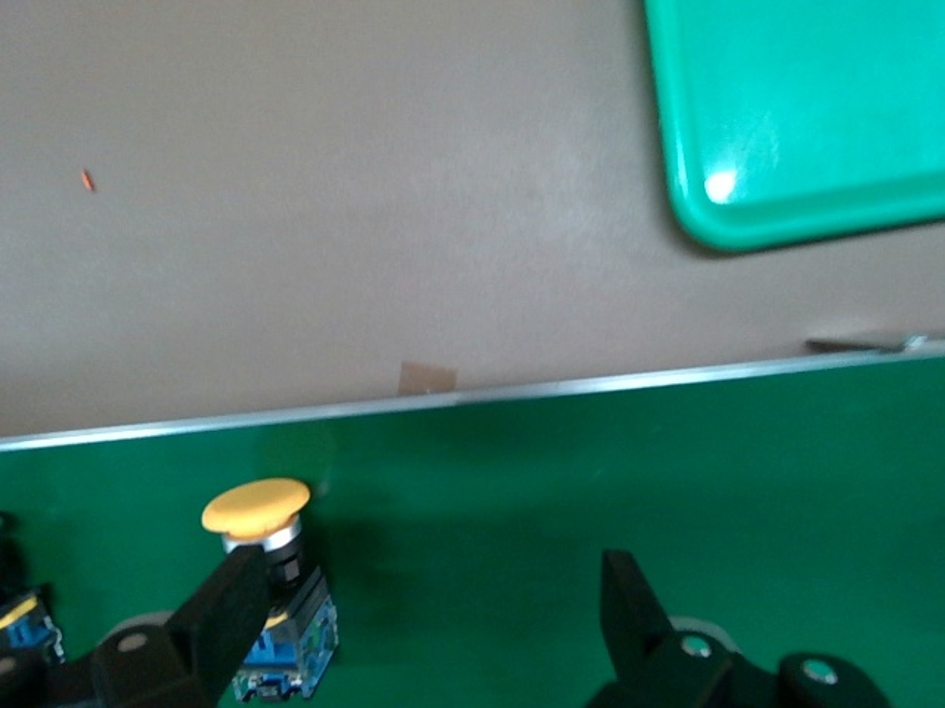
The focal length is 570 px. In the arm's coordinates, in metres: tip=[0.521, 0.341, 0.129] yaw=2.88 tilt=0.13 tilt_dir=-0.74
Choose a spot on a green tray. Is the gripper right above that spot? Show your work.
Green tray: at (802, 106)
Going straight down, the gripper lands at: (465, 497)
Gap right in the image ≈ 0.154 m
Gap up in the image ≈ 0.168 m
Image right, in the arm's axes = (cos(yaw), sin(yaw)) = (cos(2.88), sin(2.88)) = (-0.966, 0.259)
Image up, in the arm's axes = (-sin(yaw), cos(yaw)) = (-0.259, -0.966)
Move = gap right · image right + gap up · image up = 0.154 · (-0.966, 0.259) + 0.168 · (-0.259, -0.966) = (-0.192, -0.122) m
New position = tip + move = (0.521, 0.341) + (-0.192, -0.122) = (0.329, 0.219) m
Length of the move = √((-0.192)² + (-0.122)²) = 0.227 m
Lined up (within 0.02 m)? 0.227 ≥ 0.02, so no
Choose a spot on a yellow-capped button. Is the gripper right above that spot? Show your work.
Yellow-capped button: at (254, 509)
Going straight down, the gripper lands at: (465, 497)
Gap right in the image ≈ -0.077 m
Gap up in the image ≈ 0.000 m
Image right, in the arm's axes = (cos(yaw), sin(yaw)) = (cos(2.88), sin(2.88)) = (-0.966, 0.259)
Image up, in the arm's axes = (-sin(yaw), cos(yaw)) = (-0.259, -0.966)
Move = gap right · image right + gap up · image up = -0.077 · (-0.966, 0.259) + 0.000 · (-0.259, -0.966) = (0.074, -0.020) m
New position = tip + move = (0.521, 0.341) + (0.074, -0.020) = (0.595, 0.321) m
Length of the move = √(0.074² + (-0.020)²) = 0.077 m
Lined up (within 0.02 m)? 0.077 ≥ 0.02, so no
